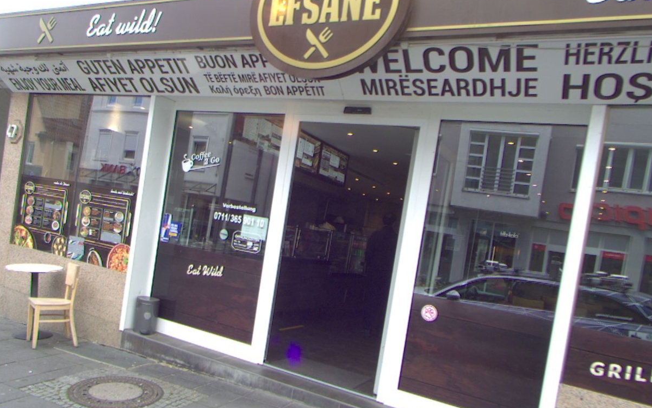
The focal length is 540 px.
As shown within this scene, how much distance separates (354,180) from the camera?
35.9 ft

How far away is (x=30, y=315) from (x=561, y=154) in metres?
6.07

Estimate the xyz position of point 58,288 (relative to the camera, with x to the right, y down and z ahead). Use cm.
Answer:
(-313, 95, 594)

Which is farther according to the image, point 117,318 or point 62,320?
point 62,320

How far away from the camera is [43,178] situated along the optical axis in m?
6.78

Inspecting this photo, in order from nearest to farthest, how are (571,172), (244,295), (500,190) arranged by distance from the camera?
(244,295) → (571,172) → (500,190)

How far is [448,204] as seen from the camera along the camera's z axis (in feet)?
18.9

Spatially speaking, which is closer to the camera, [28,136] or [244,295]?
[244,295]

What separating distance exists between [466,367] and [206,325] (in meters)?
2.59

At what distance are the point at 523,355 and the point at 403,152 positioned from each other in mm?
3969

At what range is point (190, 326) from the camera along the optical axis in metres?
5.47

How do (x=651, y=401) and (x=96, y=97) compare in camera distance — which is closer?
(x=651, y=401)

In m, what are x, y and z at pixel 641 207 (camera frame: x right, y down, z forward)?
(5.17, 0.09, 9.47)

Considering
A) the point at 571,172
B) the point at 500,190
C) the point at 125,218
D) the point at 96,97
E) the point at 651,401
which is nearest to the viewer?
the point at 651,401

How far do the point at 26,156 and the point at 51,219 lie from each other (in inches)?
39.6

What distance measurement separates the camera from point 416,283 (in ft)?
14.9

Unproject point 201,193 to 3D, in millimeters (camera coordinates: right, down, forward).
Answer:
(-2301, -197, 9753)

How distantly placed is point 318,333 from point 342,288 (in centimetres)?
269

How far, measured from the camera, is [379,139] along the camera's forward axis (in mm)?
7075

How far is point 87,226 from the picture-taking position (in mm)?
5910

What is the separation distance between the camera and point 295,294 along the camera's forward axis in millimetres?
8059

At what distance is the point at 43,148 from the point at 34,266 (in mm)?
1691

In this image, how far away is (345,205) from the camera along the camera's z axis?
49.4 feet
